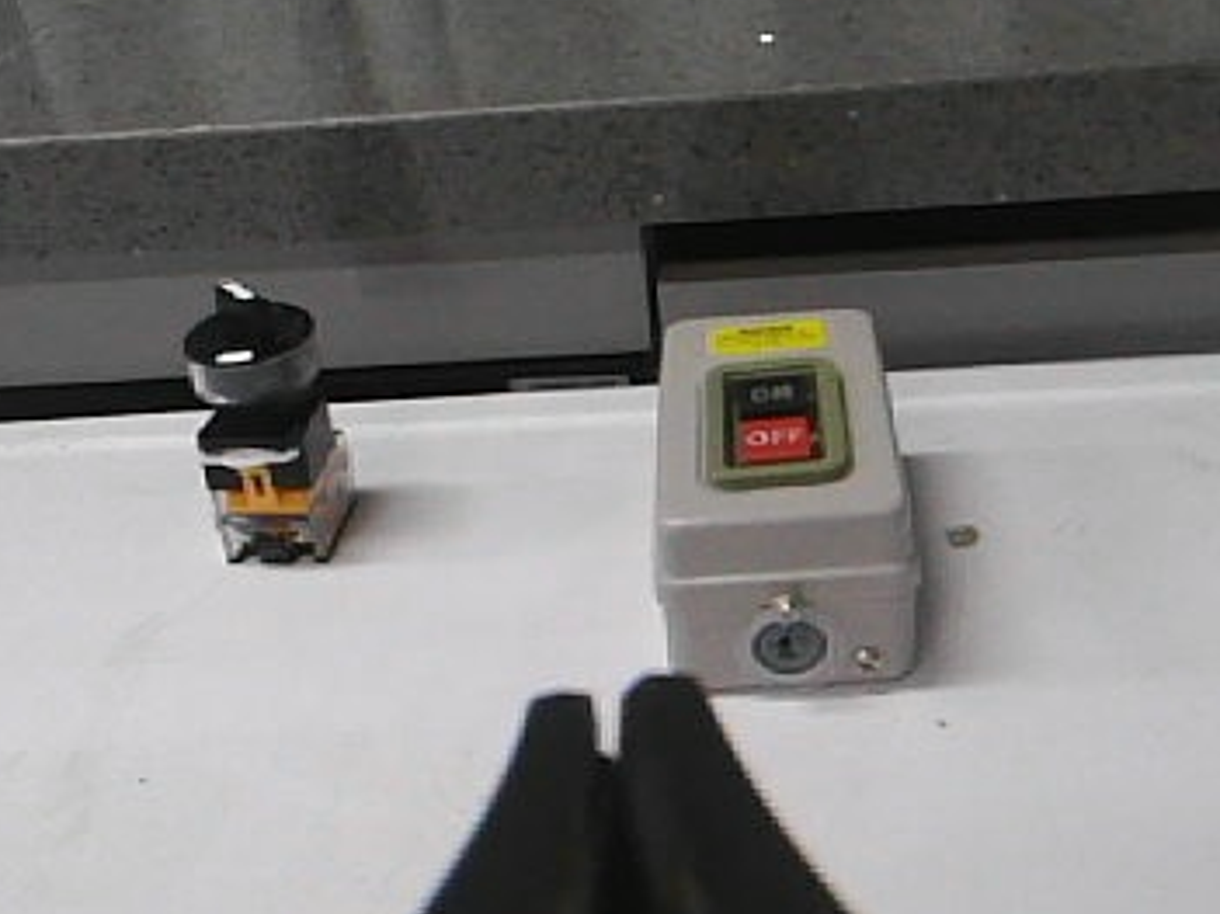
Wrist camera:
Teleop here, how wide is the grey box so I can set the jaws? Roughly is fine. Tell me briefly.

roughly 6 centimeters

